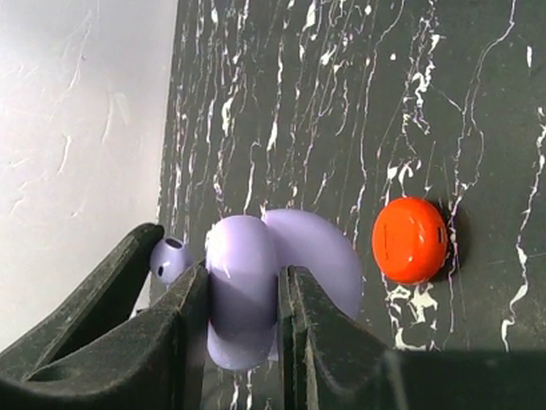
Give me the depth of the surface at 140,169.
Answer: ~0.846 m
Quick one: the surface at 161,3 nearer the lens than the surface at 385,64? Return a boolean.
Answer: False
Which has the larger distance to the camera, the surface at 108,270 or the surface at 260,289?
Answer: The surface at 108,270
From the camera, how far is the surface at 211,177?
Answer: ~0.625 m
